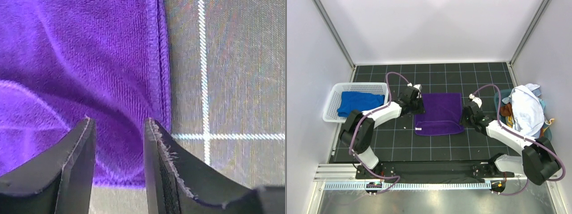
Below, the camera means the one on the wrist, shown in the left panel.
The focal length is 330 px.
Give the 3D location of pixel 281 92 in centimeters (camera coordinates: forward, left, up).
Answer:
(17.9, -7.4, 0.8)

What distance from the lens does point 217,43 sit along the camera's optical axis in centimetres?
18.0

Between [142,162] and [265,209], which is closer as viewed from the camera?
[265,209]

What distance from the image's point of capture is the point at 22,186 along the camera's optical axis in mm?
72

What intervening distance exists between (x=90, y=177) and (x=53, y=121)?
0.269ft

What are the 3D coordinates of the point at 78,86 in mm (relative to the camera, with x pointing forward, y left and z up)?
(194, 39, 12)

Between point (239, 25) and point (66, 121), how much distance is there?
0.361ft

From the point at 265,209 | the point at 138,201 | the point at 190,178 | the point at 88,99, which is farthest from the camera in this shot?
the point at 138,201

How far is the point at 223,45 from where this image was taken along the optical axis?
0.588 ft

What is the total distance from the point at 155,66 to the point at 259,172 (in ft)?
0.279

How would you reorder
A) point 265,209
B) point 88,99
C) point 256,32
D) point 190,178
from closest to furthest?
point 265,209 → point 190,178 → point 256,32 → point 88,99

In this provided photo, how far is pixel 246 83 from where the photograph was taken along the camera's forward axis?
0.596 feet

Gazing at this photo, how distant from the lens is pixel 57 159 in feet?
0.312

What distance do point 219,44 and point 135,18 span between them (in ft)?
0.157

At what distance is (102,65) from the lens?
188mm

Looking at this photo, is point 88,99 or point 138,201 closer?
point 88,99

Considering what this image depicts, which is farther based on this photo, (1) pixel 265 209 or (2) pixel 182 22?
(2) pixel 182 22

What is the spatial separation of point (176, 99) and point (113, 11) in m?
0.062

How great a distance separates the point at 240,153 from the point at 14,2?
0.162 m

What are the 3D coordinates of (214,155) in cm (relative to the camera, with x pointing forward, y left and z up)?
(19.6, -4.2, -2.8)

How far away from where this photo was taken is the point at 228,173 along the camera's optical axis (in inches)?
7.75

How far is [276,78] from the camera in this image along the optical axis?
0.584 ft

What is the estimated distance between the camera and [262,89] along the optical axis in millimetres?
181
